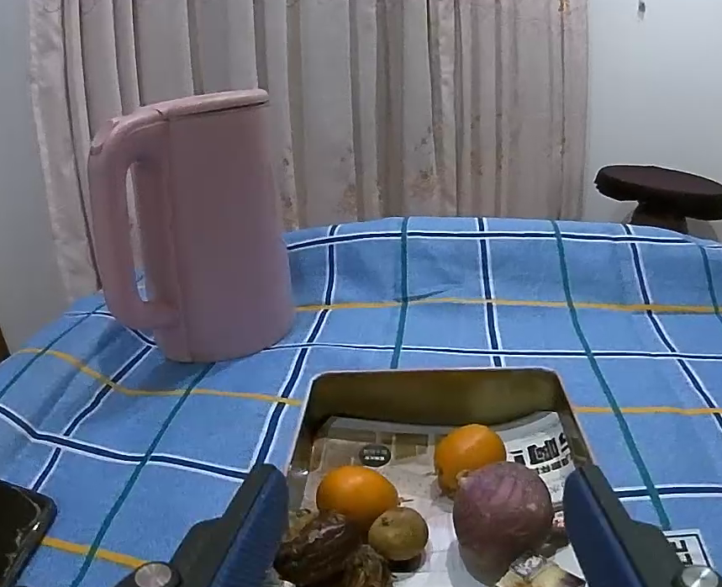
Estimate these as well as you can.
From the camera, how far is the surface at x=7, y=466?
I'd estimate 29.1 cm.
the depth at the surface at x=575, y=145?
Close to 238.5 cm.
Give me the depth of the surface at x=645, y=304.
Around 44.2 cm.
